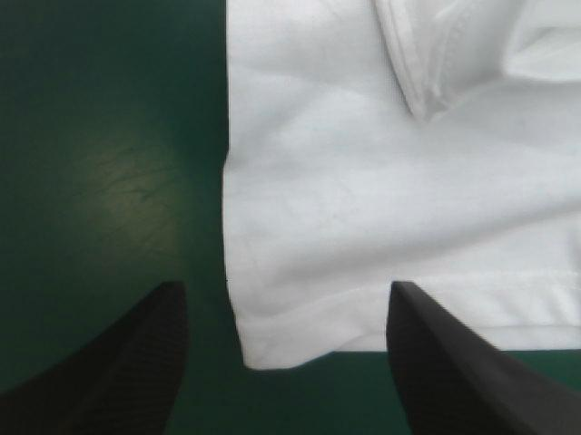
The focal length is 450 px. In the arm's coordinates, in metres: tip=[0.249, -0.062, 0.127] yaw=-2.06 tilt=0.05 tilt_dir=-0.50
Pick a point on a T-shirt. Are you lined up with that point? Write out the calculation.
T-shirt: pixel (363, 227)
Where the gripper would land: (290, 244)
Gap right in the picture ≈ 0.026 m
Gap up in the picture ≈ 0.006 m
Picture right, in the arm's axes = (cos(yaw), sin(yaw)) = (cos(-2.06), sin(-2.06)) = (-0.470, -0.883)
Picture up, in the arm's axes = (-sin(yaw), cos(yaw)) = (0.883, -0.470)
Move = gap right × picture right + gap up × picture up = 0.026 × (-0.470, -0.883) + 0.006 × (0.883, -0.470) = (-0.007, -0.026) m
New position = tip + move = (0.249, -0.062) + (-0.007, -0.026) = (0.242, -0.088) m
Distance to move = √((-0.007)² + (-0.026)²) = 0.027 m
Lined up (within 0.02 m)? 0.027 ≥ 0.02, so no
